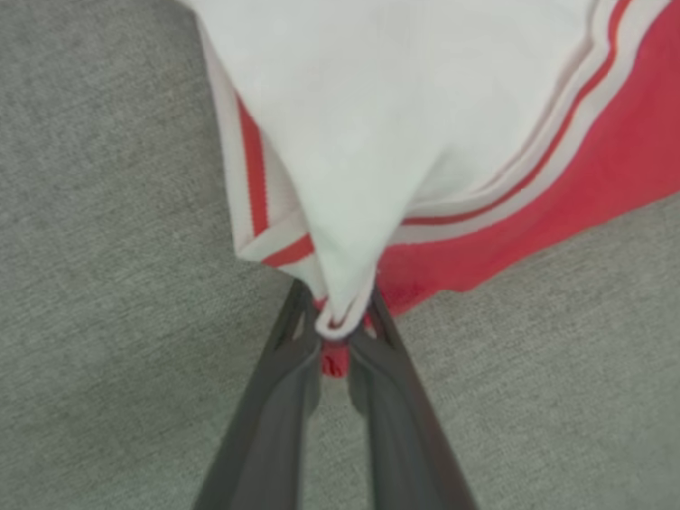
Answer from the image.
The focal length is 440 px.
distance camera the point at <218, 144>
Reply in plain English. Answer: Close to 10.8 centimeters.
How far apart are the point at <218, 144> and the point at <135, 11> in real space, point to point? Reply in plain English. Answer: I'd say 3.6 centimeters.
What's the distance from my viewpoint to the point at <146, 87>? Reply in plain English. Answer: It's about 10.3 centimeters away.
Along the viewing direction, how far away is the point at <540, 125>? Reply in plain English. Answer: Estimated at 11.5 centimeters.
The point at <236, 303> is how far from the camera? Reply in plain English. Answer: The camera is 11.4 centimeters from the point at <236, 303>.
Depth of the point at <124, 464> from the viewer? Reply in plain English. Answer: The depth is 11.6 centimeters.
